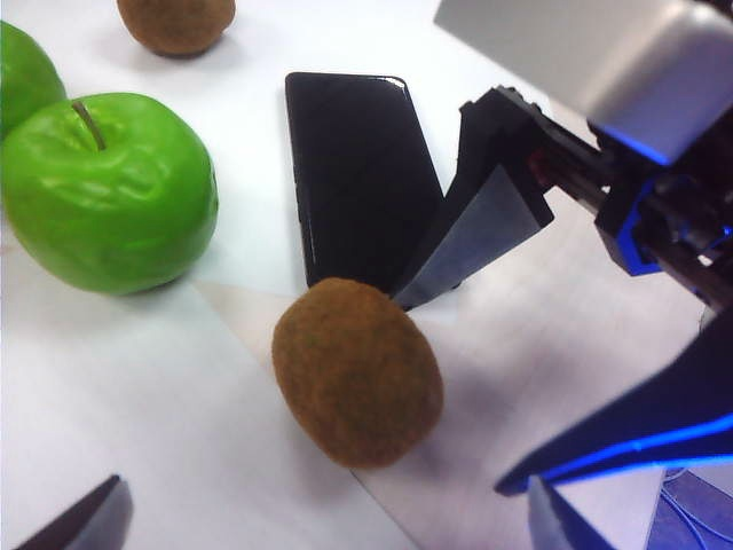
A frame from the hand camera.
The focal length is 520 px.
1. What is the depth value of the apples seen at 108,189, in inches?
Roughly 7in
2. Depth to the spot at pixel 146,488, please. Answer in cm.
Roughly 19cm
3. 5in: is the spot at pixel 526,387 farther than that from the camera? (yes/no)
Yes
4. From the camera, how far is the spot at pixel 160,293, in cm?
Roughly 23cm
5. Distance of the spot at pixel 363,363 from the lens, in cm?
Roughly 17cm
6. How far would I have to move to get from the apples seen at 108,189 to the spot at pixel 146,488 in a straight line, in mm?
Roughly 106mm
